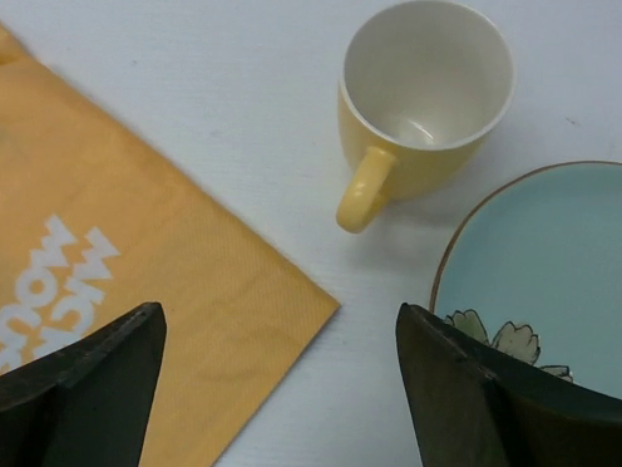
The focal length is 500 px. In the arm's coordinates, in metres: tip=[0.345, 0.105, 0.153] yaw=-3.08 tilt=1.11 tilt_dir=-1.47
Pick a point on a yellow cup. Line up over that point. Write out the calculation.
Yellow cup: pixel (426, 84)
Spot straight below the gripper: (301, 341)
Error right in the picture ≈ 0.071 m
Error up in the picture ≈ 0.132 m
Picture right, in the arm's axes = (cos(yaw), sin(yaw)) = (cos(-3.08), sin(-3.08)) = (-0.998, -0.062)
Picture up, in the arm's axes = (-sin(yaw), cos(yaw)) = (0.062, -0.998)
Move = error right · picture right + error up · picture up = 0.071 · (-0.998, -0.062) + 0.132 · (0.062, -0.998) = (-0.063, -0.136) m
Target = tip + move = (0.345, 0.105) + (-0.063, -0.136) = (0.282, -0.031) m
Length of the move = √((-0.063)² + (-0.136)²) = 0.150 m
Lined up already (within 0.02 m)? 0.150 ≥ 0.02, so no
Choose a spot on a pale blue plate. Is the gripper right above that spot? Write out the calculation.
Pale blue plate: pixel (583, 271)
Spot straight below the gripper: (301, 341)
Error right in the picture ≈ 0.166 m
Error up in the picture ≈ 0.039 m
Picture right, in the arm's axes = (cos(yaw), sin(yaw)) = (cos(-3.08), sin(-3.08)) = (-0.998, -0.062)
Picture up, in the arm's axes = (-sin(yaw), cos(yaw)) = (0.062, -0.998)
Move = error right · picture right + error up · picture up = 0.166 · (-0.998, -0.062) + 0.039 · (0.062, -0.998) = (-0.163, -0.049) m
Target = tip + move = (0.345, 0.105) + (-0.163, -0.049) = (0.182, 0.056) m
Length of the move = √((-0.163)² + (-0.049)²) = 0.170 m
Lined up (within 0.02 m)? 0.170 ≥ 0.02, so no
